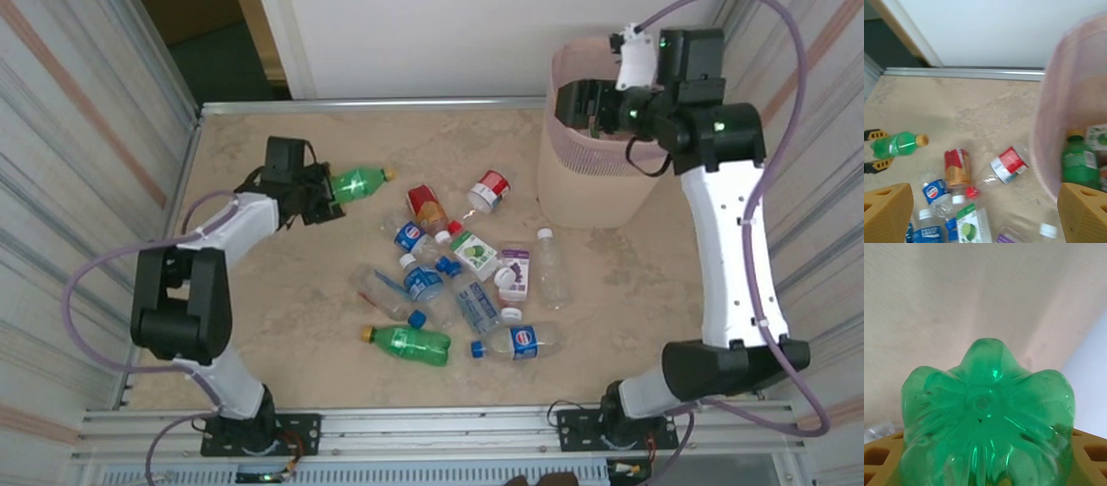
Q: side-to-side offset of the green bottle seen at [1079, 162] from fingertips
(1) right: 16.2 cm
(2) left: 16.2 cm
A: (1) right: 16.2 cm
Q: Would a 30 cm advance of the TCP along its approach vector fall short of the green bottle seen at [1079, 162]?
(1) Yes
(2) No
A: (2) No
